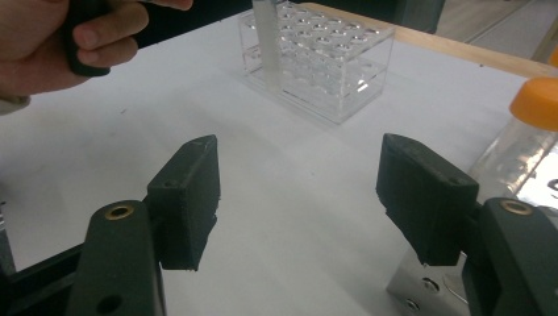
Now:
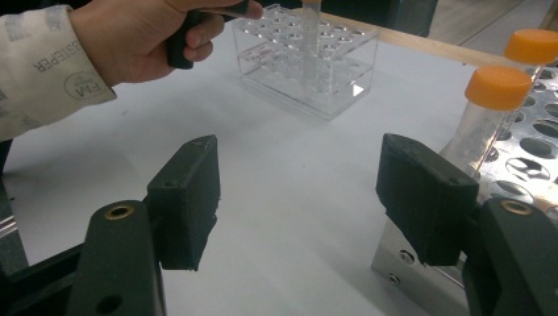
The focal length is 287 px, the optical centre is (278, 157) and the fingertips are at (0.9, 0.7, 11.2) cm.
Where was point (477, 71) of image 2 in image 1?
[527, 84]
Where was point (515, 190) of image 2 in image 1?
out of view
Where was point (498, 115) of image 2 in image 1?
[546, 133]
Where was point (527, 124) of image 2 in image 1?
out of view
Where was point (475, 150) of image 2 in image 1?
[513, 170]
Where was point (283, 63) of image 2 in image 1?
[291, 62]
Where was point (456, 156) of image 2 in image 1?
[488, 174]
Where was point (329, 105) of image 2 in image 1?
[340, 108]
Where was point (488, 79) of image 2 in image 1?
[543, 94]
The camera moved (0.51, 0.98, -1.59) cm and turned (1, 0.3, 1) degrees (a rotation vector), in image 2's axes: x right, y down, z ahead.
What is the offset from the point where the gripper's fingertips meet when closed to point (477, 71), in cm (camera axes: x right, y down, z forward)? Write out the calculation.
Same point in image 1: (527, 84)
Lens distortion: small
Corrected for the turn = (527, 84) rotated by (-1, -0.3, -1) degrees = (522, 85)
Shift in x = 522 − 477 = 45 px
Pixels from centre = 522 − 278 = 244 px
Depth = (focal length × move right − pixels from centre × move ahead) / shift = (287 × 0.51 − 244 × (-1.59)) / 45 = (146.37 − (-387.96)) / 45 = 534.33 / 45 = 11.9 cm
Right of the camera = (x − centre x) × depth / focal length = (477 − 278) × 11.9 / 287 = 8.3 cm
Down from the camera = (y − centre y) × depth / focal length = (71 − 157) × 11.9 / 287 = -3.6 cm
From the fingertips = (right, down, depth) − fingertips = (8.3, -3.6, 11.9) − (0.9, 0.7, 11.2) = (7.4, -4.3, 0.7) cm
Between the fingers? no
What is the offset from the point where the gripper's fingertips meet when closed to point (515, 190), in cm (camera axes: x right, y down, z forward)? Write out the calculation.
Same point in image 1: out of view, so can't triangulate
Depth by eye ≈ 14.1 cm
Right of the camera ≈ 11.8 cm
Down from the camera ≈ 1.6 cm
From the fingertips = (right, down, depth) − fingertips = (11.8, 1.6, 14.1) − (0.9, 0.7, 11.2) = (10.9, 0.9, 2.9) cm
Between the fingers? no
